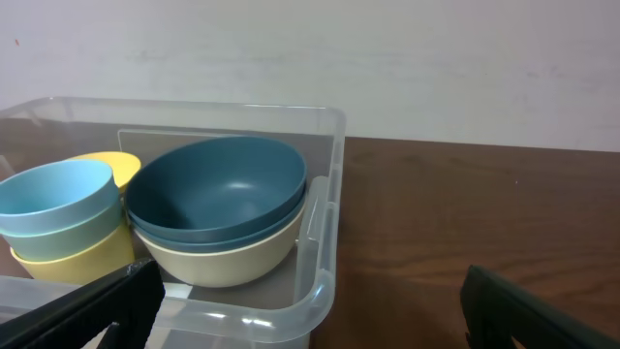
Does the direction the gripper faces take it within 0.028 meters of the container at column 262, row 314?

no

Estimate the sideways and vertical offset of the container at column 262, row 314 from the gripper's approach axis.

left: 0.018 meters, down: 0.034 meters

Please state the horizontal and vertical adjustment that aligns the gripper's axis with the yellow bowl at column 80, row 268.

left: 0.163 meters, down: 0.084 meters

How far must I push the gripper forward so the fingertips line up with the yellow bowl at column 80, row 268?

0.102 meters

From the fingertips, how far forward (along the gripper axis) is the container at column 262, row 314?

0.020 meters

